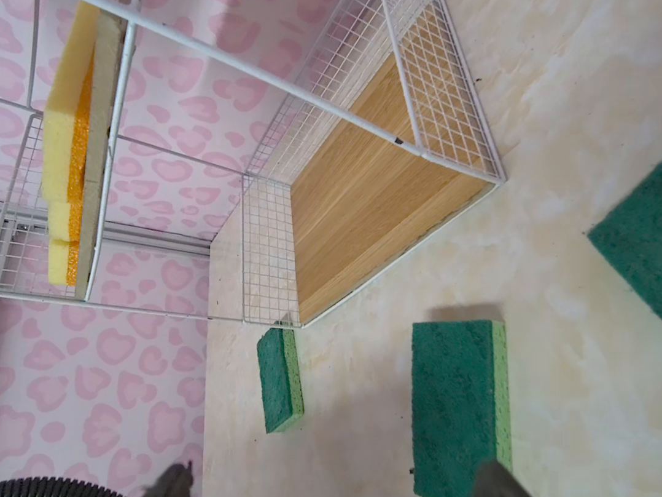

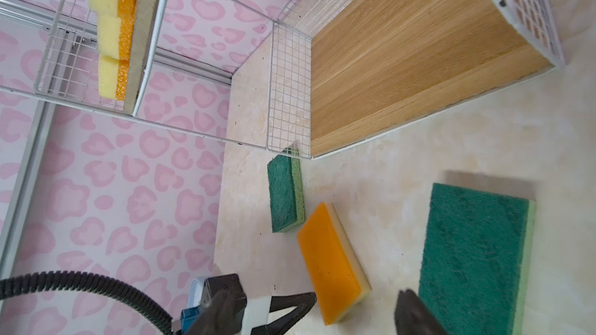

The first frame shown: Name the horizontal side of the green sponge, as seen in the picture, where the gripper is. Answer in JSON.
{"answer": "left"}
